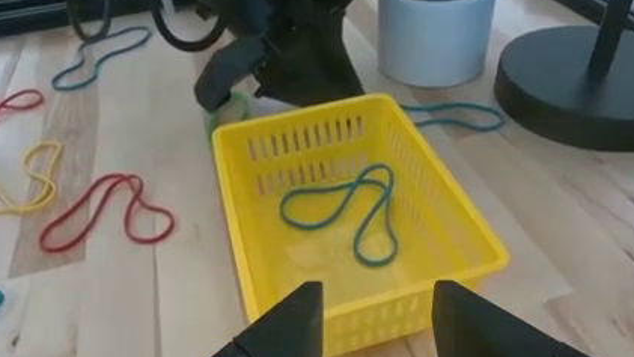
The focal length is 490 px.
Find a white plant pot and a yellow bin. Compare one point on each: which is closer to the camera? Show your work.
White plant pot: at (432, 32), depth ≈ 39.1 cm
Yellow bin: at (306, 146), depth ≈ 31.2 cm
Compare the depths: 31.2 < 39.1
Closer to the camera: yellow bin
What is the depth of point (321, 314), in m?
0.092
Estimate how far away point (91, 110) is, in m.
0.434
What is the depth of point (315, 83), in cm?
37.0
